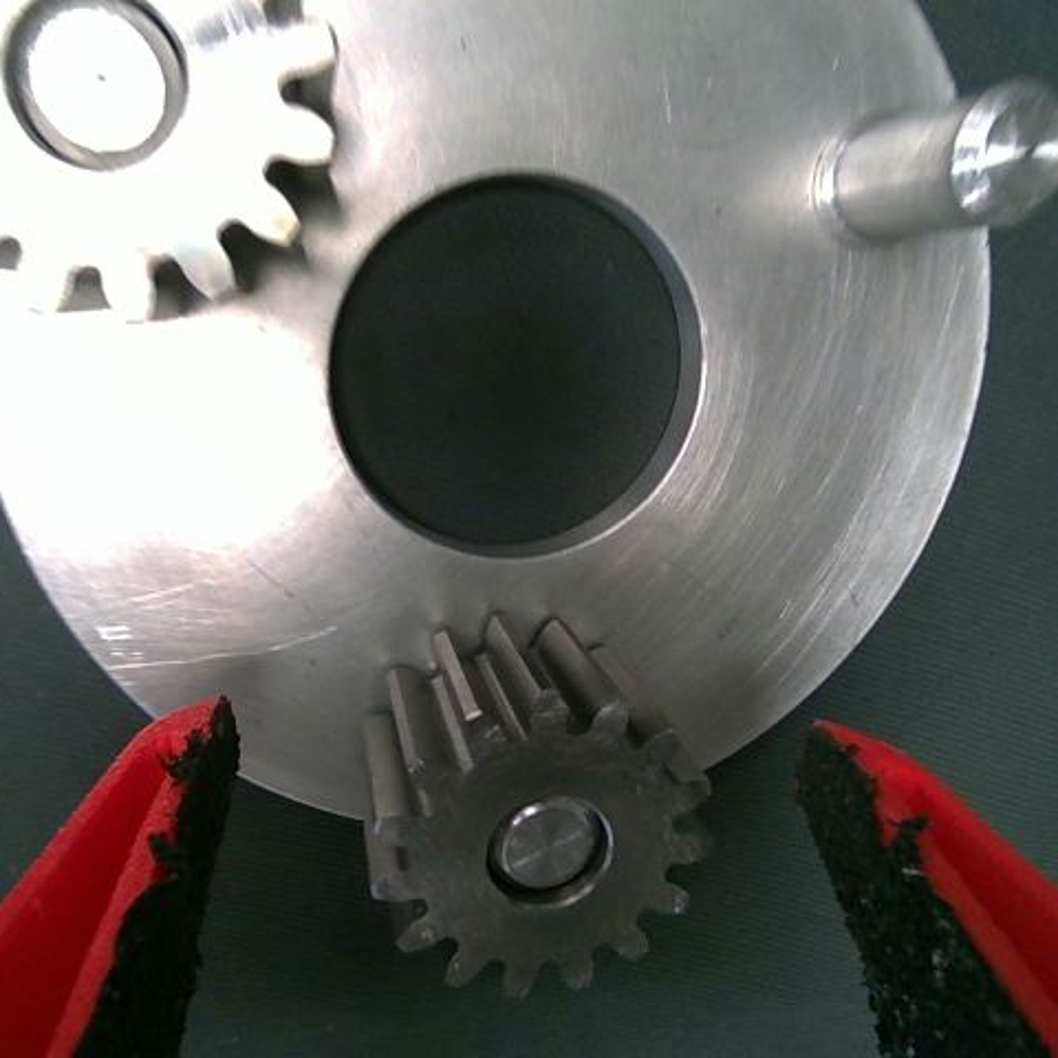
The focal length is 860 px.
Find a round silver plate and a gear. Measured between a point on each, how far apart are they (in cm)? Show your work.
Round silver plate: pixel (197, 523), depth: about 11.1 cm
Gear: pixel (530, 825), depth: about 10.1 cm
Gap across the image: about 5.5 cm
Depth gap = 11.1 - 10.1 = 1.0 cm
Straight-line distance = sqrt(gap across the image^2 + depth gap^2) = sqrt(5.5^2 + 1.0^2) = 5.6 cm
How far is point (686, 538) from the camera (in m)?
0.124
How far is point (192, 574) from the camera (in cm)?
11.3
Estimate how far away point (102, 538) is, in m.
0.111
